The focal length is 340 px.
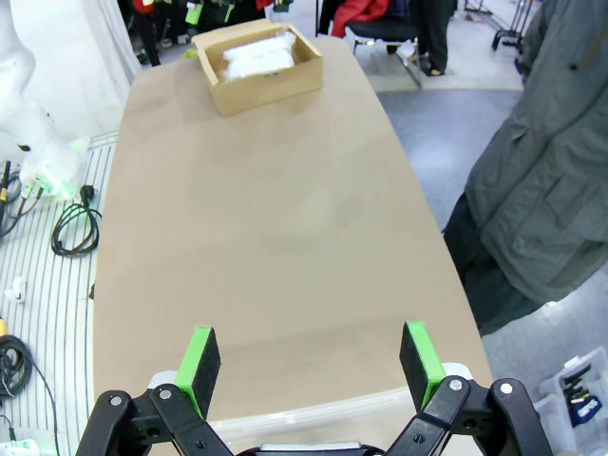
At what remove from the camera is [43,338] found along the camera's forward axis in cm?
59.6

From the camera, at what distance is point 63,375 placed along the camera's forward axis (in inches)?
21.98

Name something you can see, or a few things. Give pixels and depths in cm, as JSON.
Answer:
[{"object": "box", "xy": [258, 65], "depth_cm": 72.1}]

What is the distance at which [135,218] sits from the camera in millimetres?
583

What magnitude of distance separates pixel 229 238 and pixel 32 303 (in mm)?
557

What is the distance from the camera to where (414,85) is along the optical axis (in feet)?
7.235

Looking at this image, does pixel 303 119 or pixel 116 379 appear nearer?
pixel 116 379

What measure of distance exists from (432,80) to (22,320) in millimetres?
2663

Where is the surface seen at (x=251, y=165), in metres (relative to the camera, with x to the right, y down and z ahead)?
(-0.099, -0.130, 0.634)

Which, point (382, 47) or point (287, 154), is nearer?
point (287, 154)

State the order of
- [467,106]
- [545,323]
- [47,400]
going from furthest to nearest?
[467,106] > [545,323] > [47,400]

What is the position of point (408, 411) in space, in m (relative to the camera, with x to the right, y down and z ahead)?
(0.142, 0.240, 0.415)

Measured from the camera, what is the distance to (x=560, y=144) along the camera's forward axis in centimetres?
40.8

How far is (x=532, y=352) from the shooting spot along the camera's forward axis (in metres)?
1.277

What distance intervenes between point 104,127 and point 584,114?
231.4 cm

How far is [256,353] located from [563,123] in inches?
22.23

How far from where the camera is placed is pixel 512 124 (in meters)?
0.524

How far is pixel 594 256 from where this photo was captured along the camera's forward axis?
44.9 cm
